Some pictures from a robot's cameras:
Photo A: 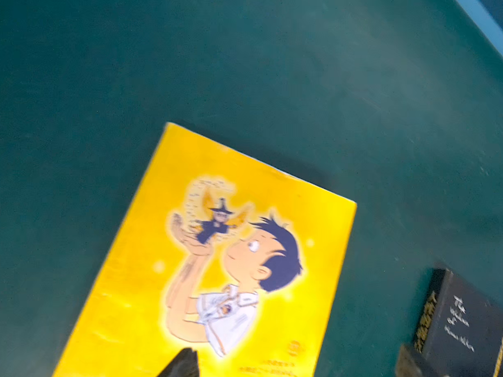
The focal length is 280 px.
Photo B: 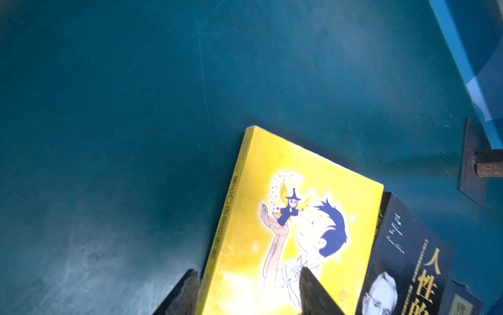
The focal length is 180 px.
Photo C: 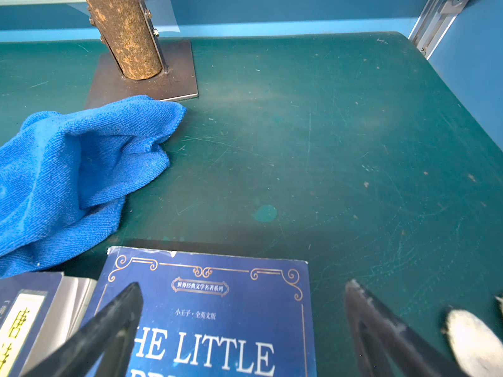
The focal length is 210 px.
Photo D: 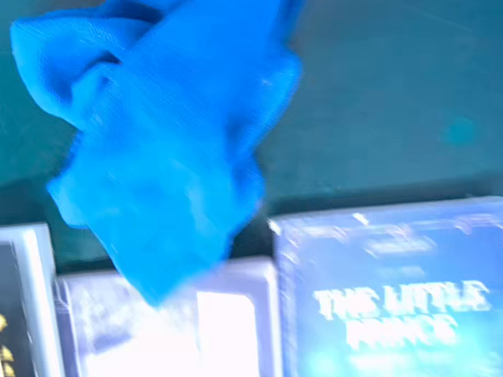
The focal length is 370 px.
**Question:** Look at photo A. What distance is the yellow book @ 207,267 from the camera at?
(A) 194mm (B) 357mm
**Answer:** A

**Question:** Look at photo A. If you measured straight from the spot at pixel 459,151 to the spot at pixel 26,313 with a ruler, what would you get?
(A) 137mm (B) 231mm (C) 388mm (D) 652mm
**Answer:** C

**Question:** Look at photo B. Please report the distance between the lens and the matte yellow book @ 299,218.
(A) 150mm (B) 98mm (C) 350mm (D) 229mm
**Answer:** A

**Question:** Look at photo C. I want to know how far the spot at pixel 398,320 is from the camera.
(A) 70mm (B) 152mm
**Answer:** A

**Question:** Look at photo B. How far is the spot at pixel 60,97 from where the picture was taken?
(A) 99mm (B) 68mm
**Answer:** A

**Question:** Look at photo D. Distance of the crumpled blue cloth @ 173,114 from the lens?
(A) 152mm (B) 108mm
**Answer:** A

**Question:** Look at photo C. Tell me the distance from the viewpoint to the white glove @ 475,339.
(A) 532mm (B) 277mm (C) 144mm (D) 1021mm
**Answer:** C

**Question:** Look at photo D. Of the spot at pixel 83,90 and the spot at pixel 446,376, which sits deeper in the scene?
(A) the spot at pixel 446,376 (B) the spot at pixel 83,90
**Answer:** A

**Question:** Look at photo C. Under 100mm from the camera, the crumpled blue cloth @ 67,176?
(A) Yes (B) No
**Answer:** B

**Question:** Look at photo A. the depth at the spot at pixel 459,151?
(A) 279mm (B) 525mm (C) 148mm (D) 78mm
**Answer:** A

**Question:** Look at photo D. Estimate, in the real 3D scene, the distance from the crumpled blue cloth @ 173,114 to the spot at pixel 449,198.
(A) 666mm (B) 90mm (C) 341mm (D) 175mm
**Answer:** D

